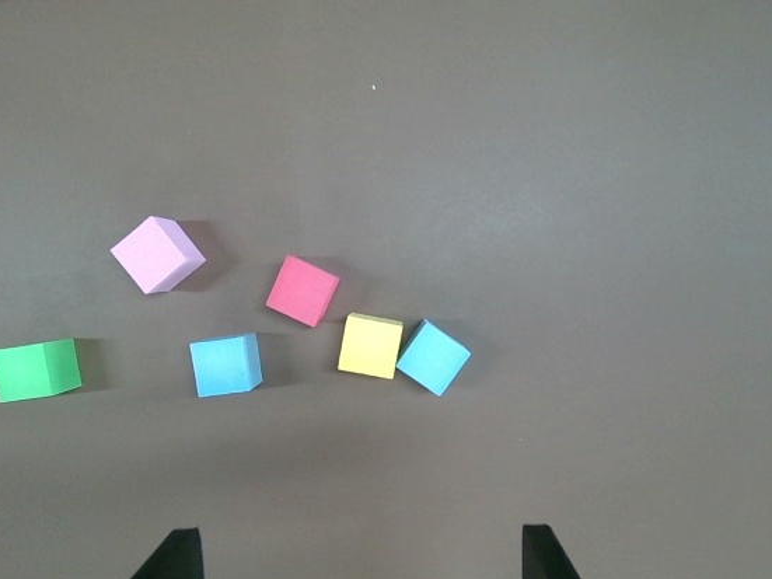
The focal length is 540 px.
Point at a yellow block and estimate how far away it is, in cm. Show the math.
Pixel: (371, 339)
Edges: (365, 375), (375, 317)
Size in pixels = √((375 − 365)² + (375 − 317)²) = 59 px
Physical size ≈ 6.5 cm
Depth = focal length × physical size ÷ size in pixels = 540 × 6.5 ÷ 59 = 59.5 cm
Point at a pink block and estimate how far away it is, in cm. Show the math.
Pixel: (157, 253)
Edges: (132, 276), (184, 233)
Size in pixels = √((184 − 132)² + (276 − 233)²) = 67 px
Physical size ≈ 7.3 cm
Depth = focal length × physical size ÷ size in pixels = 540 × 7.3 ÷ 67 = 58.8 cm
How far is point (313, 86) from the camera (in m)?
0.618
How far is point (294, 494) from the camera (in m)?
0.677
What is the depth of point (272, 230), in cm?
63.9
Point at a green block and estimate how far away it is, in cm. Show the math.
Pixel: (38, 370)
Edges: (31, 345), (39, 397)
Size in pixels = √((39 − 31)² + (397 − 345)²) = 53 px
Physical size ≈ 5.8 cm
Depth = focal length × physical size ÷ size in pixels = 540 × 5.8 ÷ 53 = 59.1 cm
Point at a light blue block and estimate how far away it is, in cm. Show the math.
Pixel: (433, 358)
Edges: (409, 342), (456, 373)
Size in pixels = √((456 − 409)² + (373 − 342)²) = 56 px
Physical size ≈ 6.1 cm
Depth = focal length × physical size ÷ size in pixels = 540 × 6.1 ÷ 56 = 58.8 cm
